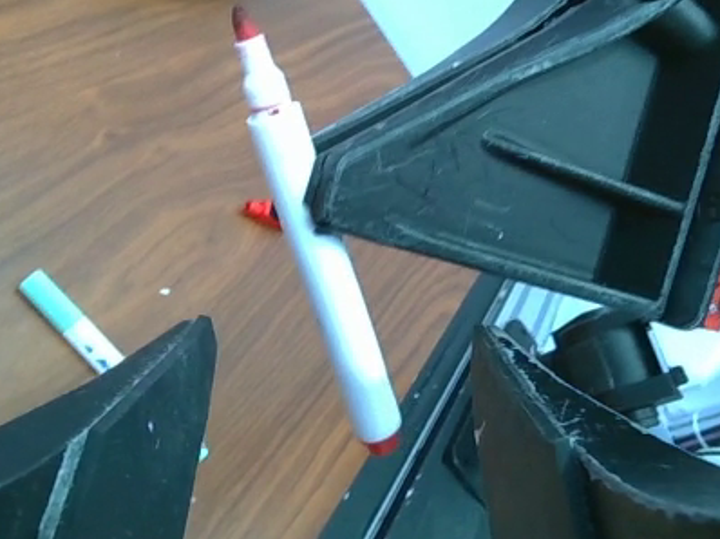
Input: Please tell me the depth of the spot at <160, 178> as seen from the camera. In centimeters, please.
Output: Maybe 42.5 centimetres.
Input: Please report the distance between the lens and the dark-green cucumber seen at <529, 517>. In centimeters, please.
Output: I can't spot any dark-green cucumber.
